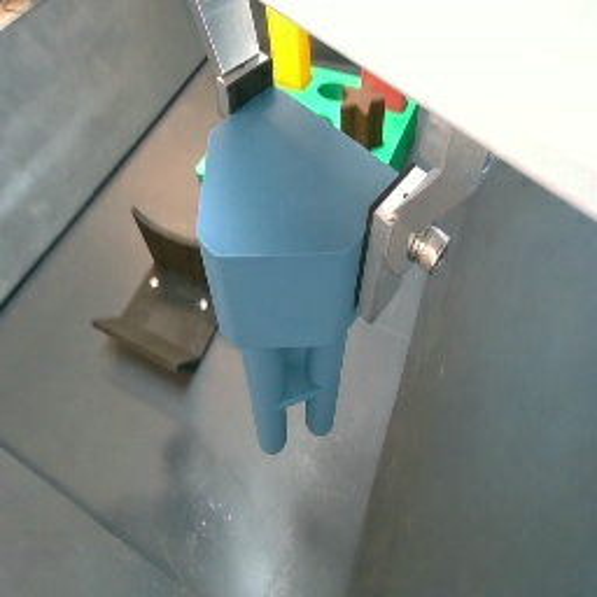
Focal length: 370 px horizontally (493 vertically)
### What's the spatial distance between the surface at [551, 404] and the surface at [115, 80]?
68.4 cm

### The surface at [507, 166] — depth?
39.2 cm

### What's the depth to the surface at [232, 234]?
11.6 cm

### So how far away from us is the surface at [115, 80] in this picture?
61.1 cm

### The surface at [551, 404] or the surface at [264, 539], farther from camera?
the surface at [264, 539]

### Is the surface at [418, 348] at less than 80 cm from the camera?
yes

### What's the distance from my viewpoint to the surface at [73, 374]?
42.0 cm

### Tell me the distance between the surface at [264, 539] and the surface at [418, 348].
19.9 cm

